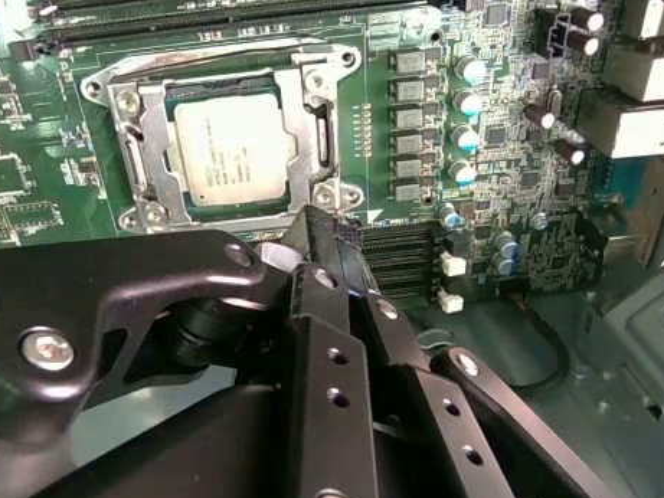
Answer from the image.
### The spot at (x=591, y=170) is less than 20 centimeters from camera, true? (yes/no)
No

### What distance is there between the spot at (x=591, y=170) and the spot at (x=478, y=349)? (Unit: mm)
88 millimeters

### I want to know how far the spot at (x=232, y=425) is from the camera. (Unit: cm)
8 centimeters

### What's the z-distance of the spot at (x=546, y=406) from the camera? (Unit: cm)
23 centimeters

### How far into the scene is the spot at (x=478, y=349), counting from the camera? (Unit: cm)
25 centimeters

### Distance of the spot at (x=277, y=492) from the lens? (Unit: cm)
7 centimeters

